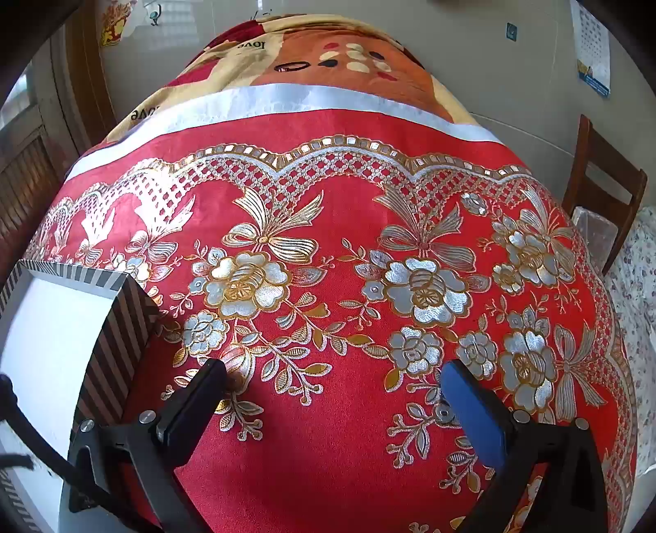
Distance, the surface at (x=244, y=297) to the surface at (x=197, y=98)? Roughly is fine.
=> Approximately 26 centimeters
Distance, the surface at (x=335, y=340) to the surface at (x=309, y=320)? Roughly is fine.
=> Approximately 2 centimeters
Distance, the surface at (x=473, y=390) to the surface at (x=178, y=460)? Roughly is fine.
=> Approximately 11 centimeters
